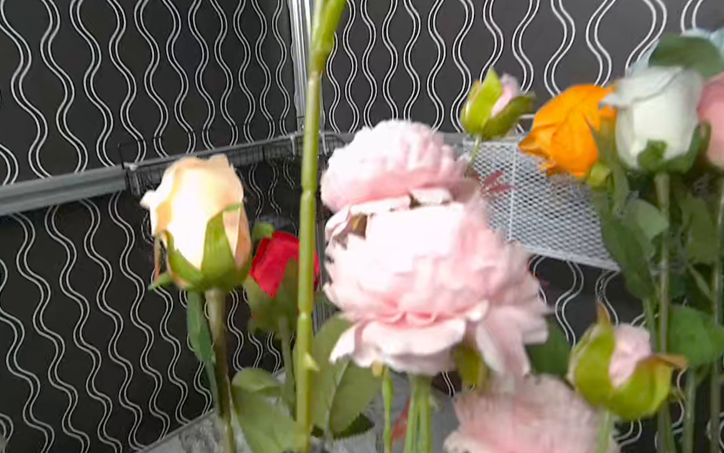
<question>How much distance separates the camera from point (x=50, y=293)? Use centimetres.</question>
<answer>52.4cm</answer>
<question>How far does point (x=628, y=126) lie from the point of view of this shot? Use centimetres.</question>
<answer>27.6cm</answer>
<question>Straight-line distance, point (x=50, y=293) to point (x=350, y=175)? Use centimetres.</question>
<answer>54.7cm</answer>
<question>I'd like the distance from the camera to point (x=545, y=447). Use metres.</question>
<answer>0.163m</answer>
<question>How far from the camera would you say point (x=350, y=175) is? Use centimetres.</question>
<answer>19.5cm</answer>
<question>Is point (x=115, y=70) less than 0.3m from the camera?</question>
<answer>No</answer>
